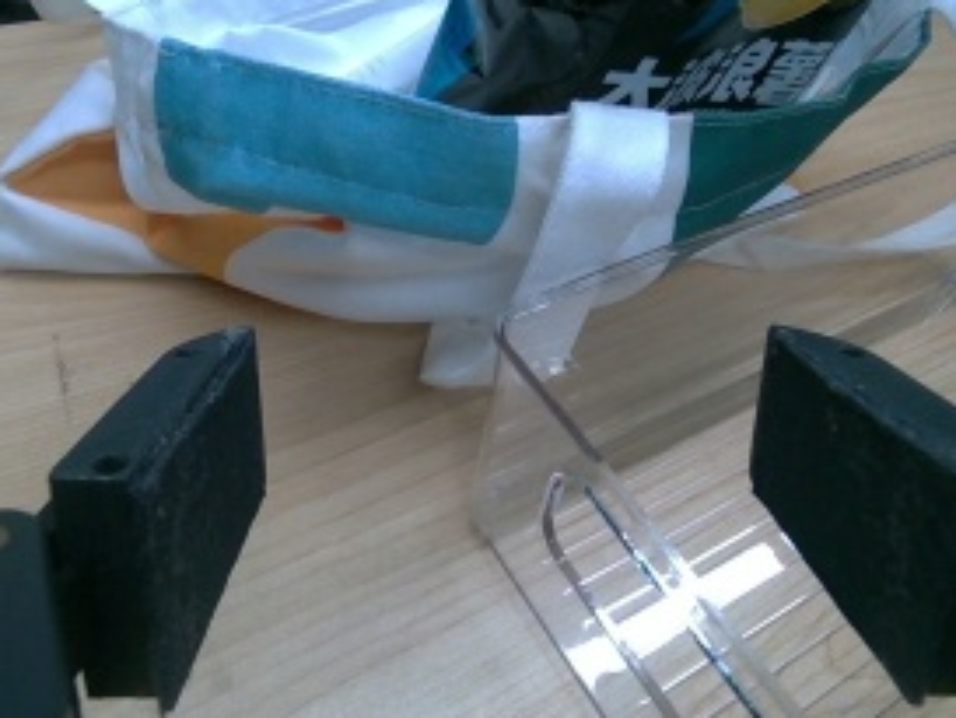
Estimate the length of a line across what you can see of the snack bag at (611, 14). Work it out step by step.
Physical span ~ 12.7 cm
Endpoints: (449, 14), (859, 14)
Span in the image = 859 - 449 = 410 px
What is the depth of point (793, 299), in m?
0.305
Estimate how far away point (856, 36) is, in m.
0.261
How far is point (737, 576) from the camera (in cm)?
21.8
